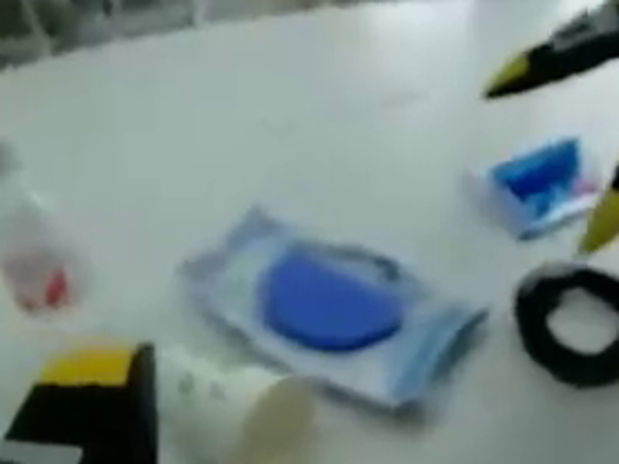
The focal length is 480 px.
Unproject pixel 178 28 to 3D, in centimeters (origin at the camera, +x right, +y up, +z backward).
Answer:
(-66.0, 93.9, -207.8)

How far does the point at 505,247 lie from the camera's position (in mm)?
395

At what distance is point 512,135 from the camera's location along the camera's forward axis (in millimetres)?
555

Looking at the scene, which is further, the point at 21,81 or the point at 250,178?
the point at 21,81

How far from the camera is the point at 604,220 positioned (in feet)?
0.76

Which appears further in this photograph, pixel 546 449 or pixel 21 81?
pixel 21 81

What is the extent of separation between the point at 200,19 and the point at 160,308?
214.5 cm

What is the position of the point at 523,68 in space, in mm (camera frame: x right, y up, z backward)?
(152, 115, -300)

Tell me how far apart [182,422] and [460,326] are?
19.1 centimetres

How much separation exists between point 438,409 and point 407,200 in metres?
0.23

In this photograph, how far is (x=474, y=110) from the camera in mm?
615

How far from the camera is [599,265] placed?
360 mm

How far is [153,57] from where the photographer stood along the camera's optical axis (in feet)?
2.90

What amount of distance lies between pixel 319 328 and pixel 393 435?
3.59 inches

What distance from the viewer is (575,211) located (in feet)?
1.36

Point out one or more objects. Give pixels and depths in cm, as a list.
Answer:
- tipped paper cup [229, 418]: 22.1 cm
- worktop [328, 84]: 71.2 cm

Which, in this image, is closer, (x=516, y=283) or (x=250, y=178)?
(x=516, y=283)

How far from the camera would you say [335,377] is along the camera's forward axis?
302 mm
